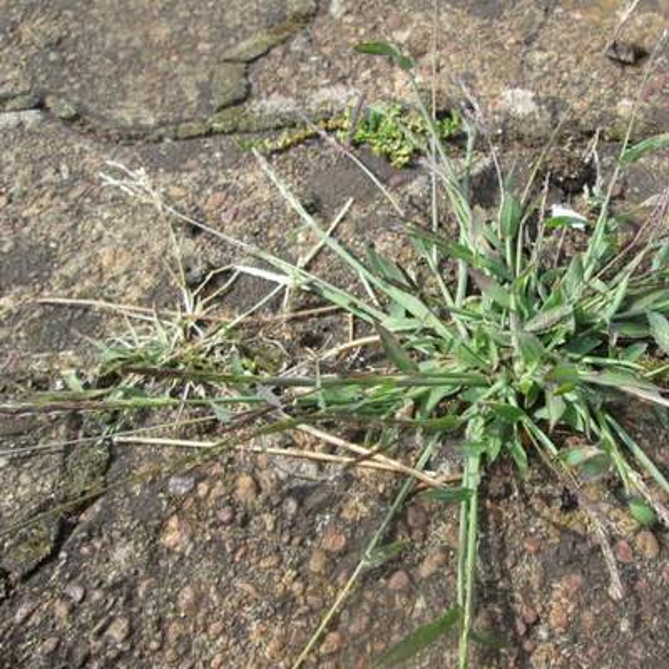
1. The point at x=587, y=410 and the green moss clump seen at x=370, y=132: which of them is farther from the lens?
the green moss clump seen at x=370, y=132
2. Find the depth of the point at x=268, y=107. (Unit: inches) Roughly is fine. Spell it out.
twenty-seven inches
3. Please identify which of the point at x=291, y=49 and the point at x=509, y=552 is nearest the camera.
the point at x=509, y=552
